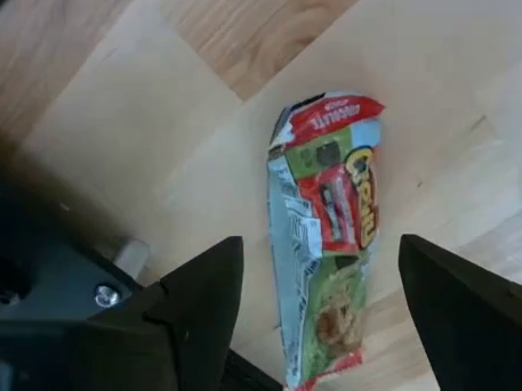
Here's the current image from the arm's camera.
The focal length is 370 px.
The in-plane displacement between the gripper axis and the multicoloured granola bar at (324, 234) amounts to 0.001 meters right and 0.002 meters up.
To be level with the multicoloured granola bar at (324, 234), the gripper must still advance 0.009 meters.
